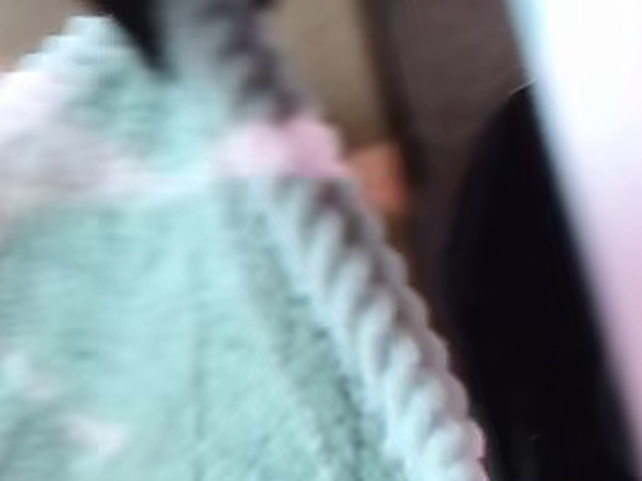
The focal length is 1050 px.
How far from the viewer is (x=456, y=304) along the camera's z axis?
0.682 ft

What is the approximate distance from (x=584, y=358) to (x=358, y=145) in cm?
6.2

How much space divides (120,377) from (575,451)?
0.087m

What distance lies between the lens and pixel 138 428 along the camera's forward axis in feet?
0.639

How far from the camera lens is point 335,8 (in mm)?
219

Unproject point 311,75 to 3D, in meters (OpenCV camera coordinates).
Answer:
(-0.002, -0.033, 0.218)

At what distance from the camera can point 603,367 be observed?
0.200 meters

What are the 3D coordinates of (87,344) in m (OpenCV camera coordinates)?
(-0.043, 0.019, 0.201)

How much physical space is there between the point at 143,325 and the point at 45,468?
0.106 feet

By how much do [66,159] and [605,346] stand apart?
0.357 ft

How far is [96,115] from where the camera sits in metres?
0.204

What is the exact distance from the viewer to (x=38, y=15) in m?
0.230

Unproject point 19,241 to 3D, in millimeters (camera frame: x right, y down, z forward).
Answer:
(-57, 0, 207)

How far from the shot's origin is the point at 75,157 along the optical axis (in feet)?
0.673

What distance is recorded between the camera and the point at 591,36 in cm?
20.5

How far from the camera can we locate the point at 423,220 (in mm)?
212
